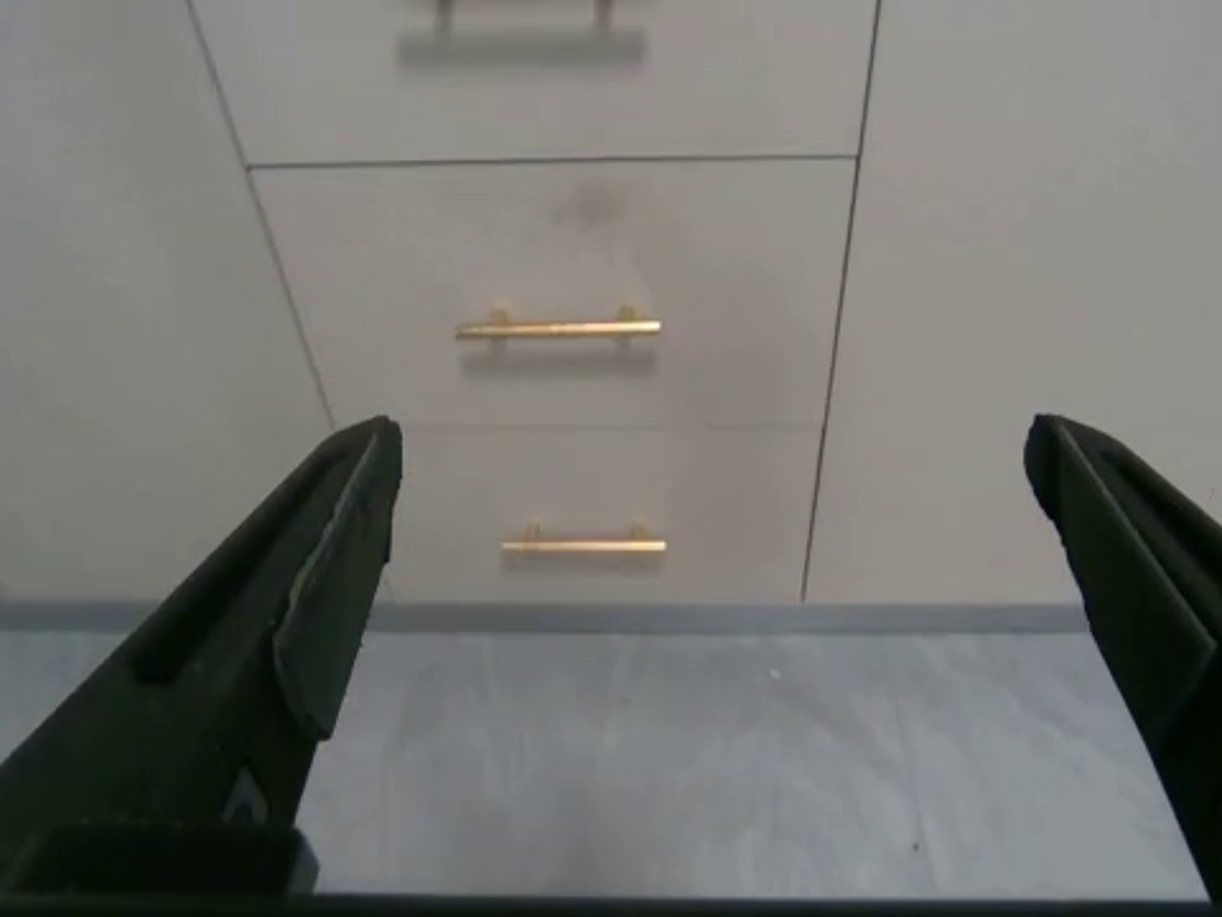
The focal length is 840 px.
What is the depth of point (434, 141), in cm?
56.3
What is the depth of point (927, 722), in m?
0.833
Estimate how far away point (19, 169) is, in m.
0.576
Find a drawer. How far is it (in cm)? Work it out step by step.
Location: (709, 77)
Opposite edges: (222, 81), (864, 81)
Size in the image = 864 - 222 = 642 px
Actual size ≈ 41.4 cm
Depth = focal length × actual size / size in the image = 840 × 41.4 / 642 = 54.2 cm
